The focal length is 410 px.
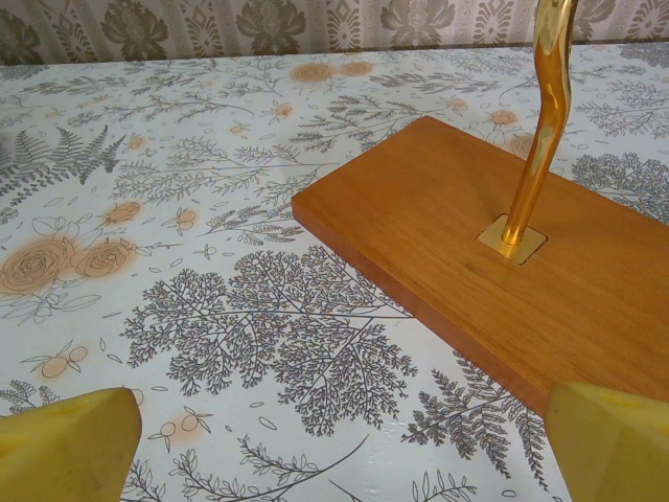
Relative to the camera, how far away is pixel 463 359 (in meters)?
0.181

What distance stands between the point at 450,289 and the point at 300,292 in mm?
75

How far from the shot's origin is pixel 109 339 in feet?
0.656

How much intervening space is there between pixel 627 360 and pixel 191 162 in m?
0.278

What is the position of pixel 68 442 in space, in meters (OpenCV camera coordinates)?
(-0.047, 0.034, 0.071)

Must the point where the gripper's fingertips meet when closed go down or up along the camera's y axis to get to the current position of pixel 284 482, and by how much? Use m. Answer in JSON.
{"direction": "down", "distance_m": 0.052}

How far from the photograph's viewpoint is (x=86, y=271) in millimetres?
231

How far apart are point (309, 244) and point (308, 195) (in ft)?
0.094

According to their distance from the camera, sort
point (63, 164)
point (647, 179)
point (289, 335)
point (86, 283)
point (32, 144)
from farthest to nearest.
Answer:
point (32, 144)
point (63, 164)
point (647, 179)
point (86, 283)
point (289, 335)

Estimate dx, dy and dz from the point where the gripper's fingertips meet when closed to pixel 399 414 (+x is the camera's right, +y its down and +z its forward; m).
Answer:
(0.024, 0.032, 0.074)

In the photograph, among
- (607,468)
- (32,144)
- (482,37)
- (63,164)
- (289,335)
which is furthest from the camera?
(482,37)

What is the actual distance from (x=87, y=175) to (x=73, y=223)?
5.1 centimetres

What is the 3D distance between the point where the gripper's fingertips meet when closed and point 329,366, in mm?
92

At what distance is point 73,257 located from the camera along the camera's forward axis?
239 millimetres

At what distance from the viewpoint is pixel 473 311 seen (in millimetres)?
179

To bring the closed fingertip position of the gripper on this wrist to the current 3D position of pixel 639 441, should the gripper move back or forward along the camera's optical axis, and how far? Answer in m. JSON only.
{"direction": "back", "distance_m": 0.027}

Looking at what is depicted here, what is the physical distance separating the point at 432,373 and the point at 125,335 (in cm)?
14.9

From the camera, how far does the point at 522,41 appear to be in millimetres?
394

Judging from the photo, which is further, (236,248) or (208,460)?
(236,248)

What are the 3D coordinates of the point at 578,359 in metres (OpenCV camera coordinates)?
(0.096, 0.043, 0.161)

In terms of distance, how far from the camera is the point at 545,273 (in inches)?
7.44

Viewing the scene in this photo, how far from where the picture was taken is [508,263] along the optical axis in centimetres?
19.4

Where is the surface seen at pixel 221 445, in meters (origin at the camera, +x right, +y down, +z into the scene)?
(-0.047, 0.078, 0.164)

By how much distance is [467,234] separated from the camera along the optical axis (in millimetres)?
208

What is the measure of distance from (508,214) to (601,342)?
0.077 m

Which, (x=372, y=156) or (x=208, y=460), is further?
(x=372, y=156)
